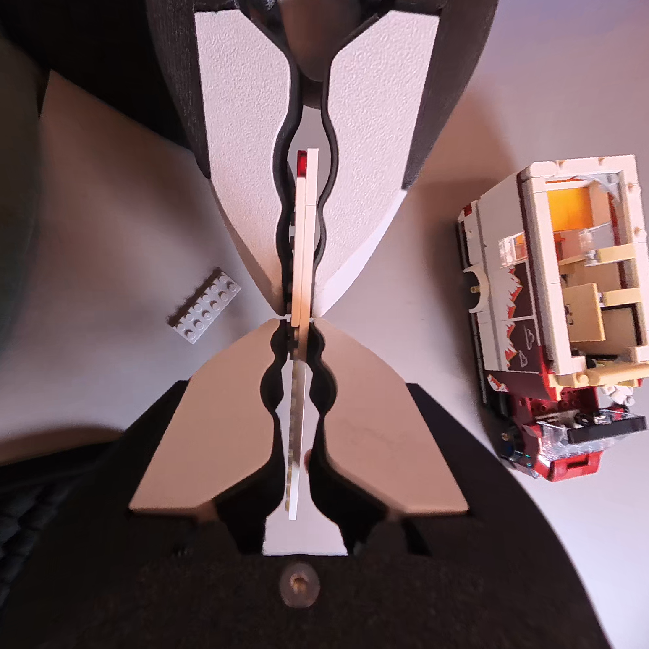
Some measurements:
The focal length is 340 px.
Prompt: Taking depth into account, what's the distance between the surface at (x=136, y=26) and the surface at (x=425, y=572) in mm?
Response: ~288 mm

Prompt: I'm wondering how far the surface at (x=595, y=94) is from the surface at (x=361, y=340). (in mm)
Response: ~265 mm

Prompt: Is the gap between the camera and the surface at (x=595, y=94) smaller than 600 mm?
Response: yes

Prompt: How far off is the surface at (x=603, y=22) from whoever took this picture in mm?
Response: ~297 mm

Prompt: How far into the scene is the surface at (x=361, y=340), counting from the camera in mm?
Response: ~235 mm

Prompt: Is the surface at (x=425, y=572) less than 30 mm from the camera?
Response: no

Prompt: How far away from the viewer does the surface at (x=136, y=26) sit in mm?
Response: ~203 mm

